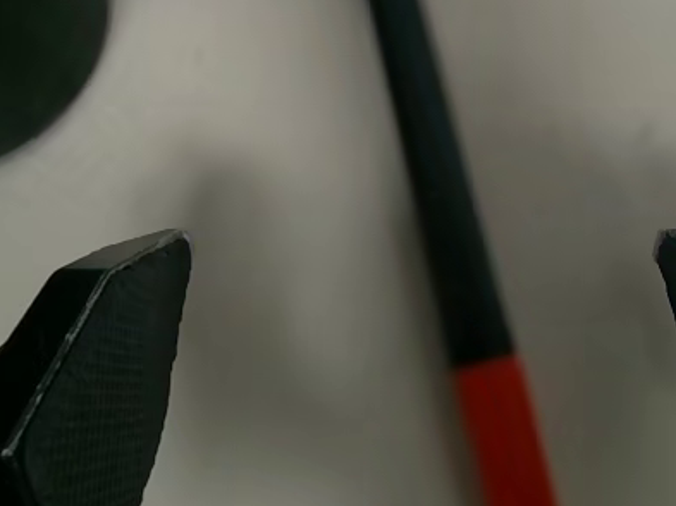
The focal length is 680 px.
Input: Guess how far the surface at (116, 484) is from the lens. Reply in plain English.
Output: The distance between the lens and the surface at (116, 484) is 7.6 cm.
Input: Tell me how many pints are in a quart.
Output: Two pints
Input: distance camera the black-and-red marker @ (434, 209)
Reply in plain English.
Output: Along the camera's viewing axis, the black-and-red marker @ (434, 209) is 10.5 cm out.
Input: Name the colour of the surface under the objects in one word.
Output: Grey
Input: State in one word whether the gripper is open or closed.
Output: Open
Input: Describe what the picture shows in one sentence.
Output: A long, thin object, mostly dark with a red end, lies on a pale surface between two black gripper fingers, with part of a dark rounded object in the top left corner.
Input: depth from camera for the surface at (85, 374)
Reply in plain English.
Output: Judging by eye, the surface at (85, 374) is 6.9 cm from the camera.
